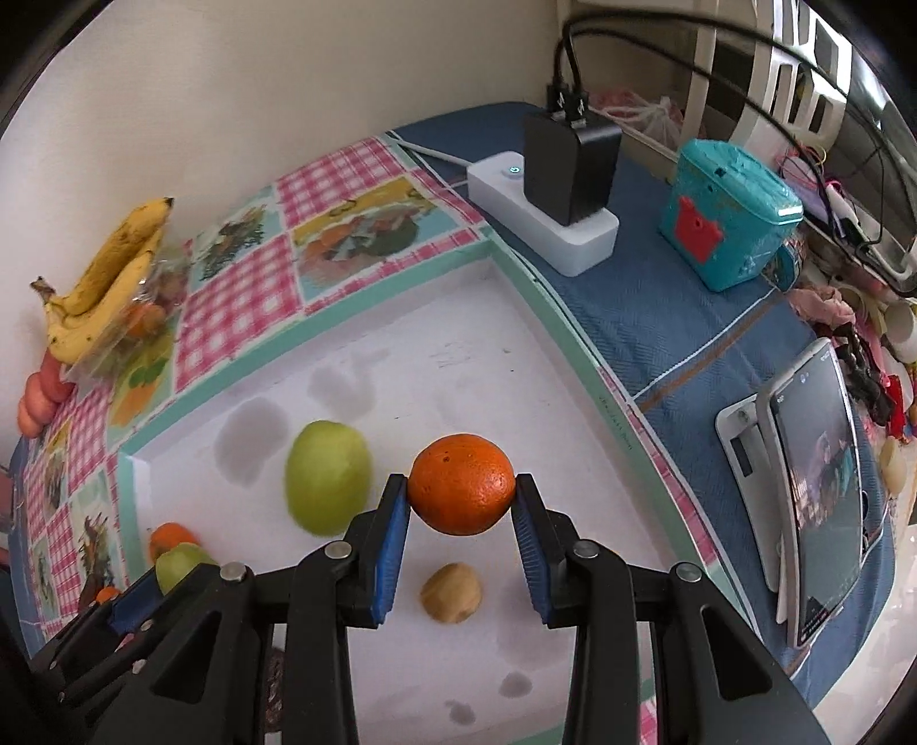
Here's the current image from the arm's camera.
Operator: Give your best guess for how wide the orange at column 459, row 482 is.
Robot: Roughly 0.034 m
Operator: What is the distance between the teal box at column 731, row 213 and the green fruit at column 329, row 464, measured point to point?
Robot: Roughly 0.245 m
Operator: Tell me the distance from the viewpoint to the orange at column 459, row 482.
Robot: Roughly 0.103 m
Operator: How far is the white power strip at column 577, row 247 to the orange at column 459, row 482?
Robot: Roughly 0.152 m
